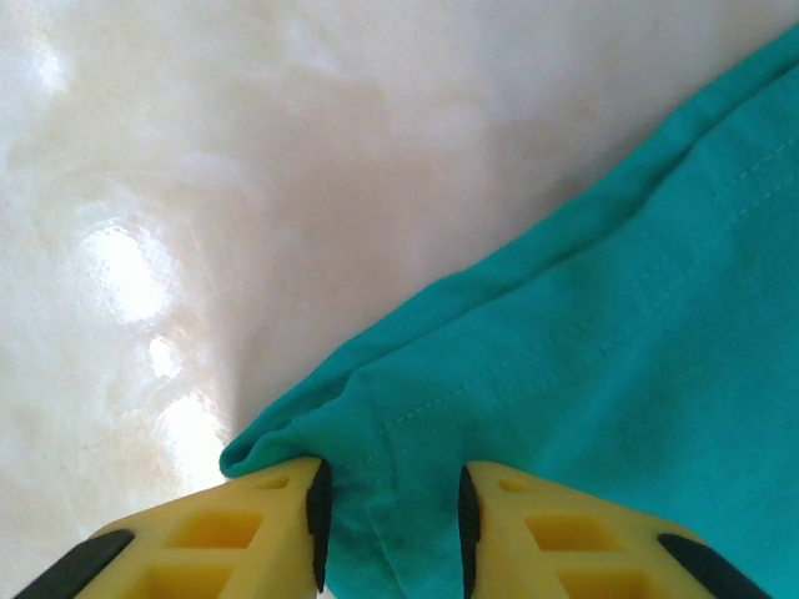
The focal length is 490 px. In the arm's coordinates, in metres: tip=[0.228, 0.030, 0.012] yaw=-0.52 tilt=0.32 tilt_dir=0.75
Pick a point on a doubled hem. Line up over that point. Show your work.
Doubled hem: pixel (412, 418)
Going straight down, the gripper lands at: (395, 482)
Gap right in the image ≈ 0.002 m
Gap up in the image ≈ 0.014 m
Image right, in the arm's axes = (cos(yaw), sin(yaw)) = (cos(-0.52), sin(-0.52)) = (0.868, -0.497)
Image up, in the arm's axes = (-sin(yaw), cos(yaw)) = (0.497, 0.868)
Move = gap right * image right + gap up * image up = 0.002 * (0.868, -0.497) + 0.014 * (0.497, 0.868) = (0.009, 0.011) m
Target = tip + move = (0.228, 0.030) + (0.009, 0.011) = (0.237, 0.041) m
Distance to move = sqrt(0.009^2 + 0.011^2) = 0.014 m
Already lined up (within 0.02 m)? 0.014 < 0.02, so yes
